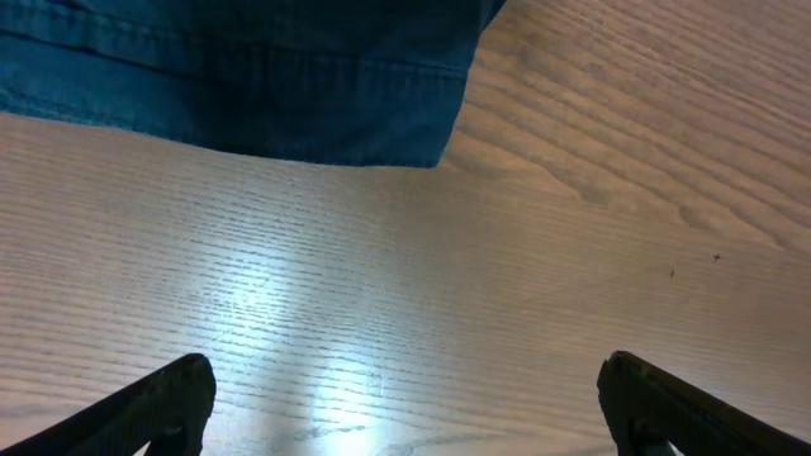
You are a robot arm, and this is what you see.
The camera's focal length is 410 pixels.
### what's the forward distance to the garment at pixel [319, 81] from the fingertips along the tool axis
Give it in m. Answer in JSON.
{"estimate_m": 0.081}

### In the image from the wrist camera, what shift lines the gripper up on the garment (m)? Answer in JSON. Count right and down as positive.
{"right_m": -0.030, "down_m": -0.055}

